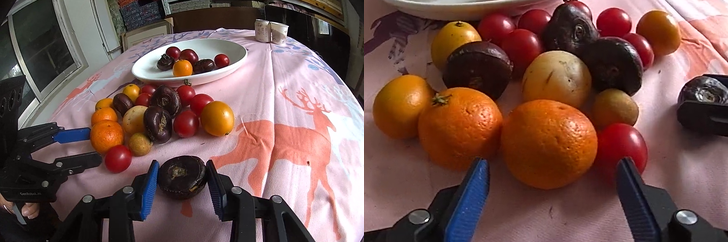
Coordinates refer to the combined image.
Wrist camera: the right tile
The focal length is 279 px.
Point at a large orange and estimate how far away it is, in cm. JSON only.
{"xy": [550, 143], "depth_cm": 12.0}
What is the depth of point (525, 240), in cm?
12.0
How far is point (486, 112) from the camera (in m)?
0.133
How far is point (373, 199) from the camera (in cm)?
12.6
